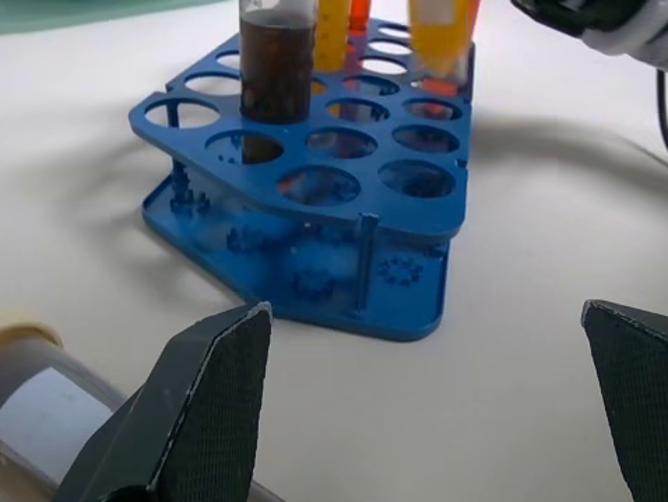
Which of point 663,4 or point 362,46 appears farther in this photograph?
point 362,46

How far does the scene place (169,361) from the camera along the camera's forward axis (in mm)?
76

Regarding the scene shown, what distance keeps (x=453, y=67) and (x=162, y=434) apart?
0.26 metres

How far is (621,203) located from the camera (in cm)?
28.9

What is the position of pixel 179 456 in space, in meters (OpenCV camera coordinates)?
(-0.018, 0.024, 0.064)

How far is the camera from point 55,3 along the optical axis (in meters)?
0.47

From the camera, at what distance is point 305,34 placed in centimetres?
21.1

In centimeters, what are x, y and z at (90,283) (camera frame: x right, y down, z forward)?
(-8.8, 1.2, 20.9)

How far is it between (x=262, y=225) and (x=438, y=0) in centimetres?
13.4

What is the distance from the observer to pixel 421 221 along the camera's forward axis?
0.596 feet

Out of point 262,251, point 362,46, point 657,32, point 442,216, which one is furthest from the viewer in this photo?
point 362,46

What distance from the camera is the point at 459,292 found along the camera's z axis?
21.9 cm

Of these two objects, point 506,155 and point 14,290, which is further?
point 506,155

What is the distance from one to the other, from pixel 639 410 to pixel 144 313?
16.3 centimetres

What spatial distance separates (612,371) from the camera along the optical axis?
8.9 cm

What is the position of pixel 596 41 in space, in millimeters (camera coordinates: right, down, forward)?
(132, -106, 273)

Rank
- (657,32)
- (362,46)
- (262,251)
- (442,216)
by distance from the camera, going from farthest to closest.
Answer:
(362,46)
(657,32)
(262,251)
(442,216)

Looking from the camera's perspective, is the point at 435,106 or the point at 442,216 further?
the point at 435,106

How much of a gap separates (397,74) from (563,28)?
0.277 ft

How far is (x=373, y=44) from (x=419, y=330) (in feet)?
0.67

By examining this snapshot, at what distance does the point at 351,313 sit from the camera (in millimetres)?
197

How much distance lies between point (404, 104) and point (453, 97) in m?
0.03

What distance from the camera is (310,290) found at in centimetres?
20.5
